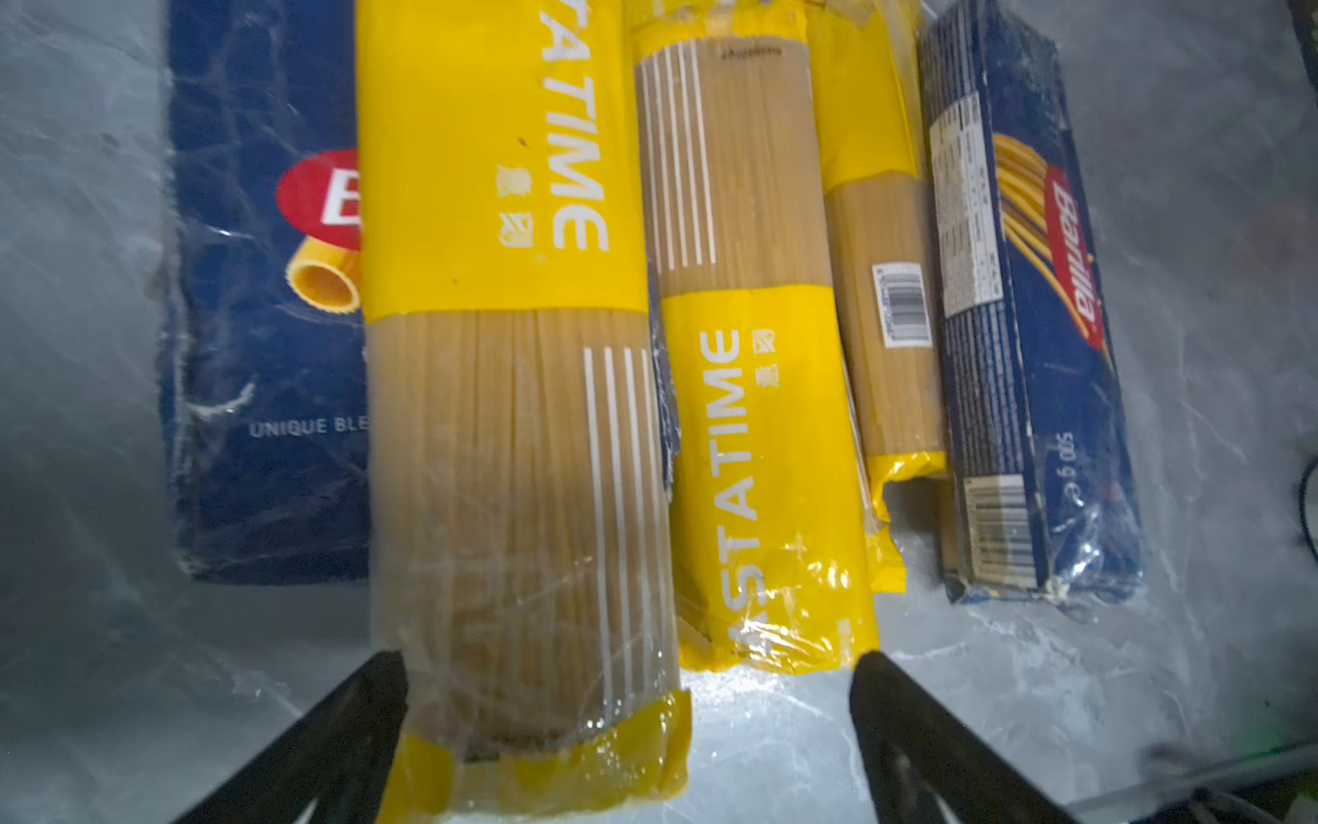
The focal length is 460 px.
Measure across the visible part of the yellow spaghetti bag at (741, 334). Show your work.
Actual span ~ 7.1 cm
Opposite edges: (668, 341), (837, 325)
Span in pixels = sqrt((837 - 668)**2 + (341 - 325)**2) = 170 px
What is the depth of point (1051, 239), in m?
0.194
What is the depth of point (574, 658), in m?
0.111
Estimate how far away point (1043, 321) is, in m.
0.185
